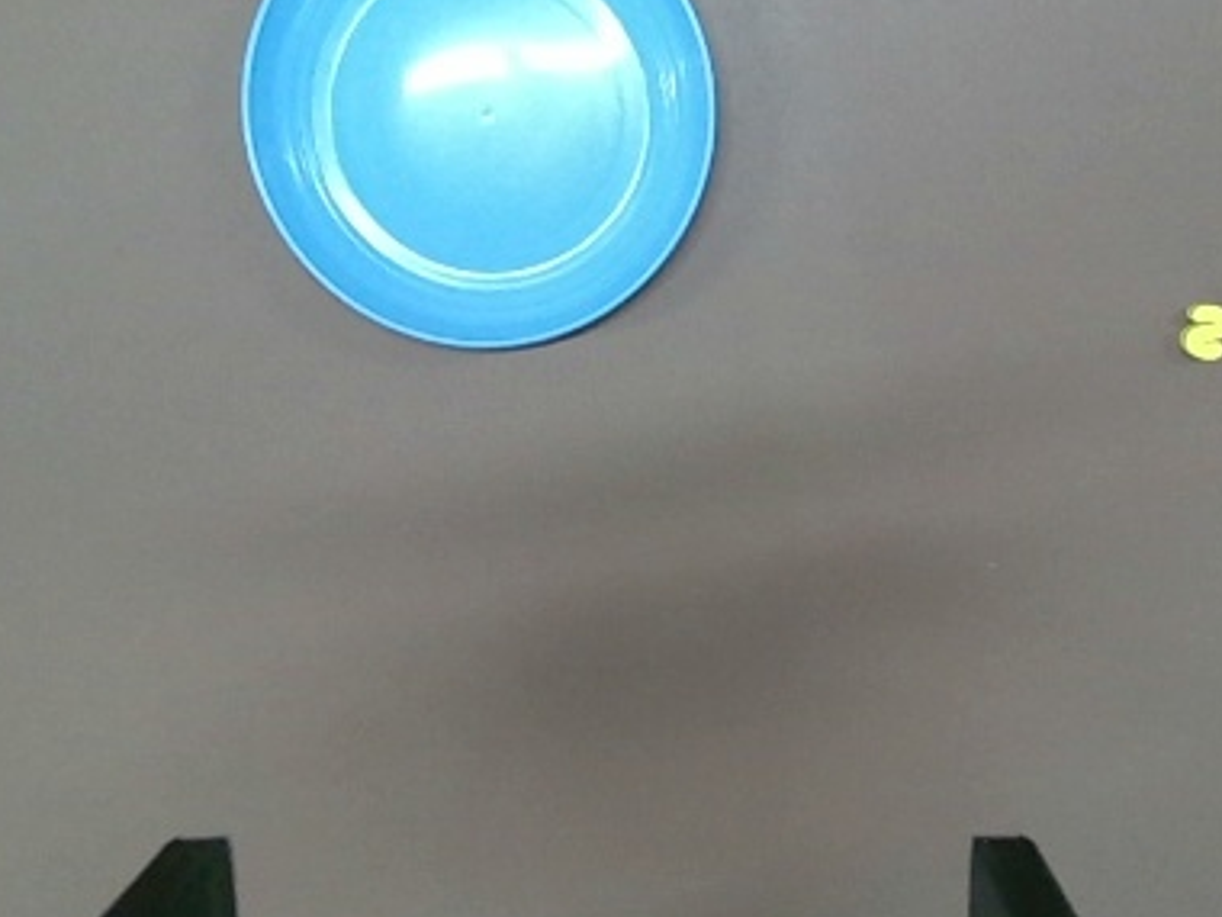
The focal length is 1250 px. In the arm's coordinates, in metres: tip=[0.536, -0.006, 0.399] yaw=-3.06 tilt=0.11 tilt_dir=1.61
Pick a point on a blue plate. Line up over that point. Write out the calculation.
Blue plate: at (477, 104)
Going straight down, the gripper lands at: (666, 354)
Error right in the picture ~ -0.078 m
Error up in the picture ~ 0.110 m
Picture right, in the arm's axes = (cos(yaw), sin(yaw)) = (cos(-3.06), sin(-3.06)) = (-0.997, -0.082)
Picture up, in the arm's axes = (-sin(yaw), cos(yaw)) = (0.082, -0.997)
Move = error right * picture right + error up * picture up = -0.078 * (-0.997, -0.082) + 0.110 * (0.082, -0.997) = (0.087, -0.103) m
Goal = tip + move = (0.536, -0.006) + (0.087, -0.103) = (0.623, -0.109) m
Distance to move = sqrt(0.087**2 + (-0.103)**2) = 0.135 m
Lined up already (within 0.02 m)? 0.135 >= 0.02, so no
